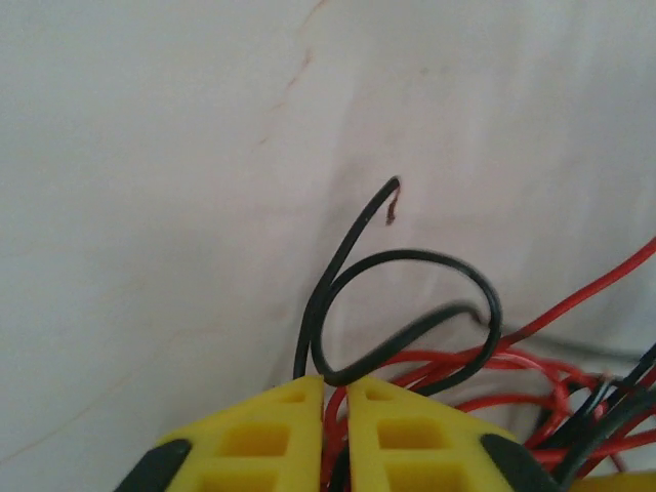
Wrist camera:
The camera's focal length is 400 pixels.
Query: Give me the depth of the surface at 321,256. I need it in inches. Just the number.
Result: 4.8
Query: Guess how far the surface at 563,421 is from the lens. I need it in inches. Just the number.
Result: 5.8
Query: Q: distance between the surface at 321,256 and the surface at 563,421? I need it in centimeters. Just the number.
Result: 11.2
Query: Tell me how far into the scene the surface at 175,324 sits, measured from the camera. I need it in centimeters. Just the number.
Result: 10.6
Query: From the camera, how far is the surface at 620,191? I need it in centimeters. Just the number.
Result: 17.7
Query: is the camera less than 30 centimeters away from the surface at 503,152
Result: Yes
